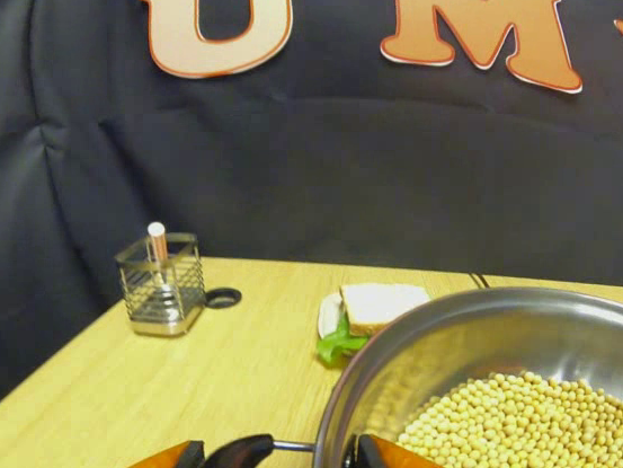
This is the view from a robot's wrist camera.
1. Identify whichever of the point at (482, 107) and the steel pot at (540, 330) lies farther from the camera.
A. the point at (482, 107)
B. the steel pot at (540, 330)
A
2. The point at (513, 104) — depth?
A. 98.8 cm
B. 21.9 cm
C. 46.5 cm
C
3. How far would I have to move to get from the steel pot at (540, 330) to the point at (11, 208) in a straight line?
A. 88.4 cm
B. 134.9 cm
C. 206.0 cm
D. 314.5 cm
A
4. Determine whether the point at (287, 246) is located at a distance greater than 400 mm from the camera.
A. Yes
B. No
A
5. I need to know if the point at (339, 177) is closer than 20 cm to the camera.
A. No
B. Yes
A
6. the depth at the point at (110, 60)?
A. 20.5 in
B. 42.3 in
A
